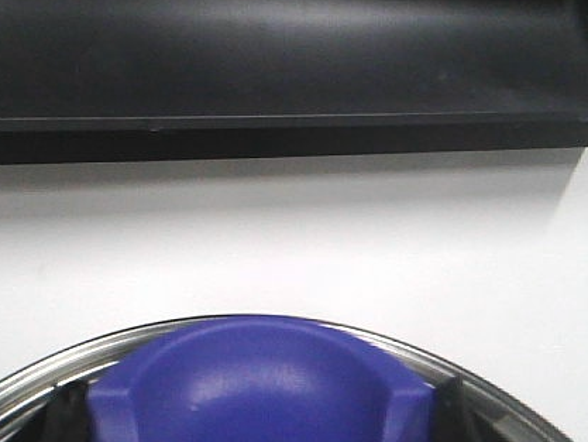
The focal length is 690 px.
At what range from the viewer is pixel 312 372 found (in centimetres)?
11.6

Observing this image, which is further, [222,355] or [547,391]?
[547,391]

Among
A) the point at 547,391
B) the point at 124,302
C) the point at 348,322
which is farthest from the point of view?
the point at 547,391

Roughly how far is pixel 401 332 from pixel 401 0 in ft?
0.73

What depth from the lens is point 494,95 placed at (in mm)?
415

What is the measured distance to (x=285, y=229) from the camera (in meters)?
0.45

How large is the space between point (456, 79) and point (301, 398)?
330 mm

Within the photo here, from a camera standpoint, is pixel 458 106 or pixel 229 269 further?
pixel 229 269

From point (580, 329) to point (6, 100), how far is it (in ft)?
1.43

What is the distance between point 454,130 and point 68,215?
0.23 metres

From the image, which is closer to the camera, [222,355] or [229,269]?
[222,355]

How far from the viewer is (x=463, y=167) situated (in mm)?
482

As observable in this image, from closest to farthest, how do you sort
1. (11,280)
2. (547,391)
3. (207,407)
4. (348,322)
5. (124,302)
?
(207,407), (11,280), (124,302), (348,322), (547,391)

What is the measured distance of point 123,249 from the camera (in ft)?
1.37

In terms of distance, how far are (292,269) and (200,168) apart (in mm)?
92

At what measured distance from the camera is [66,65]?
1.113 ft

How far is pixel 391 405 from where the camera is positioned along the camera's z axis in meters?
0.11

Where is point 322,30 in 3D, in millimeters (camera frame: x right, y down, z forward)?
(15, -105, 389)

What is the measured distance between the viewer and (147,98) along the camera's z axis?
34.7 cm

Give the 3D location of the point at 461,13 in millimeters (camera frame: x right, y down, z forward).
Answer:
(100, -123, 425)

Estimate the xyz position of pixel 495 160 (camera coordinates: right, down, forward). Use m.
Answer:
(0.139, -0.042, 0.489)

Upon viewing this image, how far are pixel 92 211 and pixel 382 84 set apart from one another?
0.601 feet

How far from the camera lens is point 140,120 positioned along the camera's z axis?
1.096 ft
